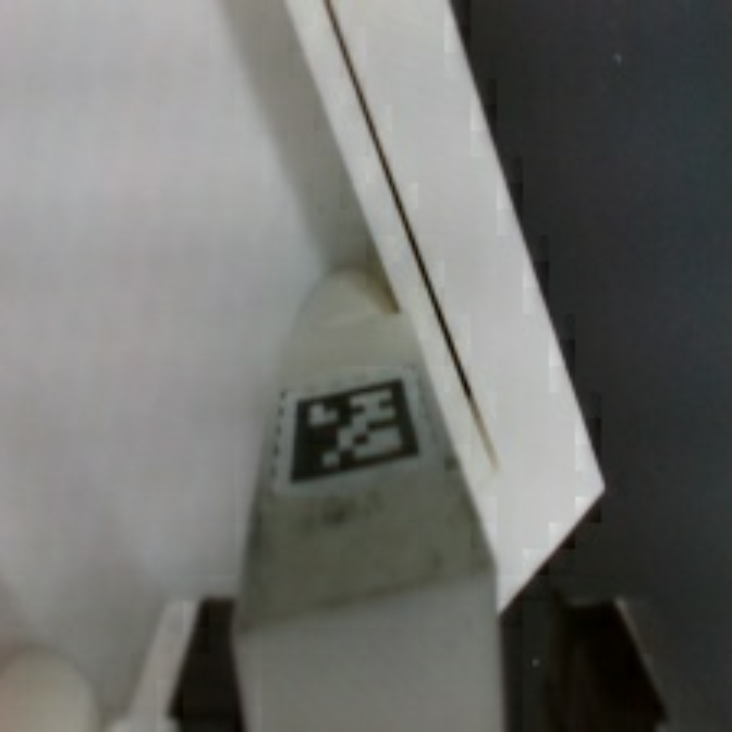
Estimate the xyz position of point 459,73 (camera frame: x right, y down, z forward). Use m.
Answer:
(0.019, -0.035, 0.111)

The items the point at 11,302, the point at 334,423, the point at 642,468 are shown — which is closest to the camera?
the point at 334,423

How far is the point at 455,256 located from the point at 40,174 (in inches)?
4.18

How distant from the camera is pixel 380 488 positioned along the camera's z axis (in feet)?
0.23

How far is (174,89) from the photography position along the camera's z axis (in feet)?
0.43

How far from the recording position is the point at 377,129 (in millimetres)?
111

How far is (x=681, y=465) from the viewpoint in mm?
166

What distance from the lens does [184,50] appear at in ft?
0.43

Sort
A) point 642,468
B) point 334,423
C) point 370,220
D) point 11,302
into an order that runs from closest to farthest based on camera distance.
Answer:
point 334,423 → point 370,220 → point 11,302 → point 642,468

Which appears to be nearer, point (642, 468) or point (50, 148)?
point (50, 148)

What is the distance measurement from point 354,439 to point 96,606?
0.12m

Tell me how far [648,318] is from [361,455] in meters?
0.12

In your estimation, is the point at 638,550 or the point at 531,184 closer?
the point at 531,184

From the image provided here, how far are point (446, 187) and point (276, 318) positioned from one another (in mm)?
55

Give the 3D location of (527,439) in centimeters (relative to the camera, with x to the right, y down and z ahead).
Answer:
(3.9, 1.1, 12.8)

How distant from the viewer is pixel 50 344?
14.1 centimetres

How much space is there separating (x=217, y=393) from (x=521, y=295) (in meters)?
0.08

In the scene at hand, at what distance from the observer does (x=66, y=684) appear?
0.515 feet

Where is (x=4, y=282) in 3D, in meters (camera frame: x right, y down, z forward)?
(-0.097, -0.012, 0.137)

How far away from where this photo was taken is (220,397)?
5.80 inches

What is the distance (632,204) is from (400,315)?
0.08 metres

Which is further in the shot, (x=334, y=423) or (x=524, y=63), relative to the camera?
(x=524, y=63)

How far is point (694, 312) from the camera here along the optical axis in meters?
0.16
